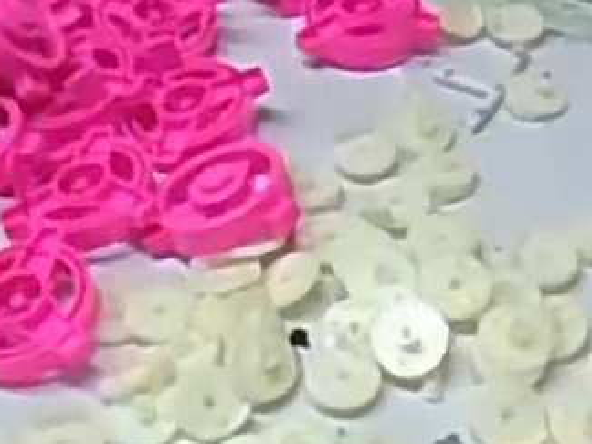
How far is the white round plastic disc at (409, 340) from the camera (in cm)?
41.7
